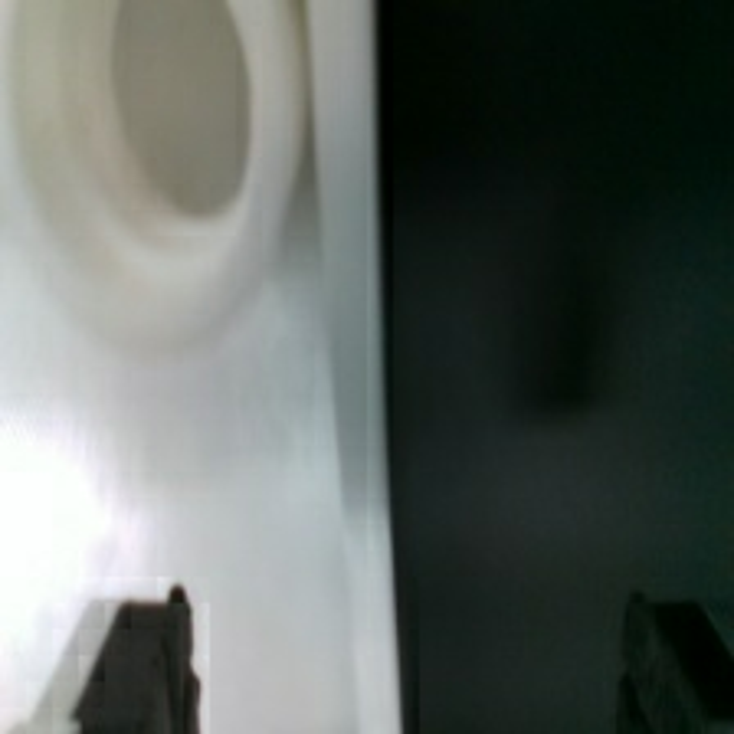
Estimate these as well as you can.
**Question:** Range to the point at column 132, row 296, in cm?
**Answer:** 10.4cm from the camera.

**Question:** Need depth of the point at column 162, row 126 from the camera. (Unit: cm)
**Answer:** Estimated at 9.8cm.

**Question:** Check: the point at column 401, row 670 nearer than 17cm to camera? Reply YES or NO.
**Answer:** YES.

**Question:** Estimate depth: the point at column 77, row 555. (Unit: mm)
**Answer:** 118mm, roughly.

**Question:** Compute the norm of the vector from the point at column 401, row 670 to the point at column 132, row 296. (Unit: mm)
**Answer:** Straight line: 79mm.

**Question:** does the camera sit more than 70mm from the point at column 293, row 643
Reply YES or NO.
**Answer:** YES.

